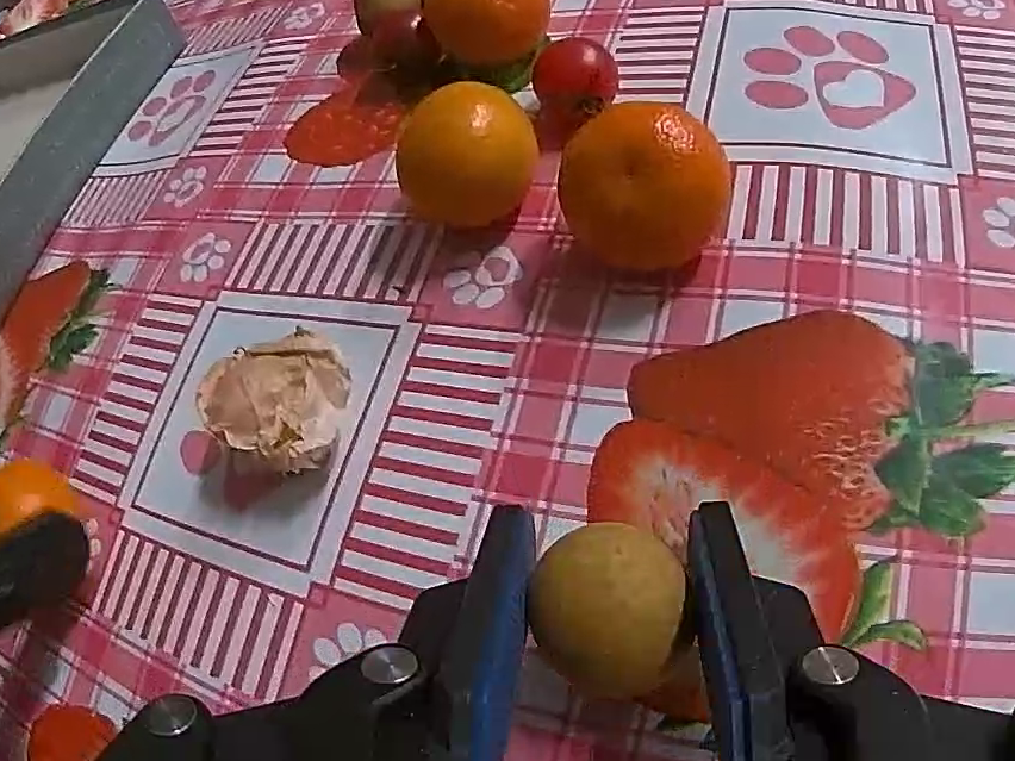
Question: Does the orange at (647,175) measure less than 16 millimetres in width? Yes or no?
Answer: no

Question: Measured from the fruit at (606,590), is the orange at (647,175) up or down in the camera frame?
Answer: up

